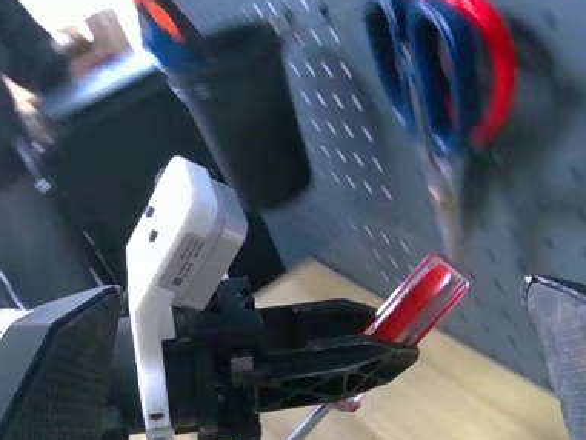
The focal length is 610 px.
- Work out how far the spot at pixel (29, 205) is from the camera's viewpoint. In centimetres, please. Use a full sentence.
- The camera sees the spot at pixel (29, 205) at a depth of 94.5 cm.
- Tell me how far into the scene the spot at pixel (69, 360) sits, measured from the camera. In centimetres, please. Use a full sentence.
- In camera coordinates, the spot at pixel (69, 360) has a depth of 8.2 cm.
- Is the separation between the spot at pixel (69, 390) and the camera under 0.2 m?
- Yes.
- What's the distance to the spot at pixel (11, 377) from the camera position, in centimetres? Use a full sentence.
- The range from the camera to the spot at pixel (11, 377) is 7.0 cm.
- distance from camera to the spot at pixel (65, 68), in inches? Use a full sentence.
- The spot at pixel (65, 68) lies at roughly 39.7 in from the camera.
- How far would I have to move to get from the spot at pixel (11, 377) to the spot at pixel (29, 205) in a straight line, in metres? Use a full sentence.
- The spot at pixel (11, 377) and the spot at pixel (29, 205) sit about 0.957 m from each other.
